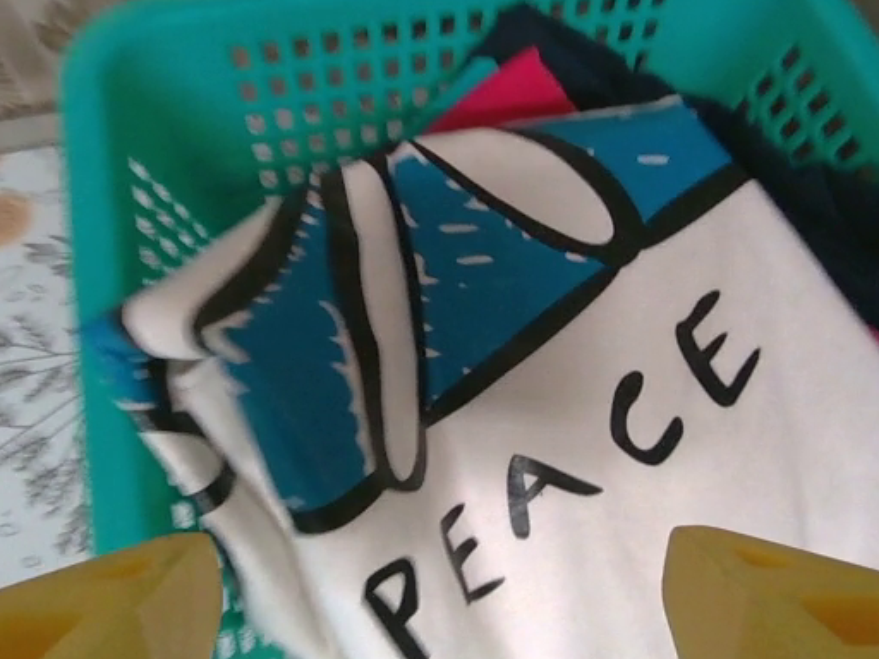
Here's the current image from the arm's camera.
Going by the image alone, is the cream-white shirt located at (689, 462) on the right or the left of the crimson-red shirt located at (507, 81)?
A: right B: left
Answer: A
In this photo, would you say the crimson-red shirt located at (507, 81) is down or up from the cream-white shirt located at (689, 462)?
A: down B: up
Answer: B
